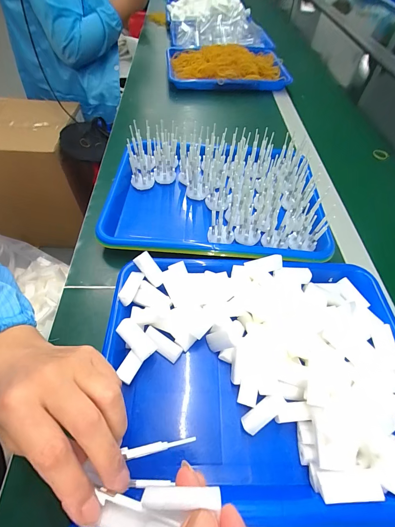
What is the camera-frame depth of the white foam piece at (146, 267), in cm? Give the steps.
Edges: (139, 255), (161, 285)
Real span across the view ≈ 4.7 cm
Apparent span = √((161 − 139)² + (285 − 255)²) = 37 px
Focal length ≈ 260 px
Depth = focal length × real span / apparent span = 260 × 4.7 / 37 = 33.0 cm
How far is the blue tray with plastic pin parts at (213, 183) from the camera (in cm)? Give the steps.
Edges: (96, 223), (333, 239)
Real span across the view ≈ 36.3 cm
Apparent span = √((333 − 96)² + (239 − 223)²) = 238 px
Depth = focal length × real span / apparent span = 260 × 36.3 / 238 = 39.7 cm
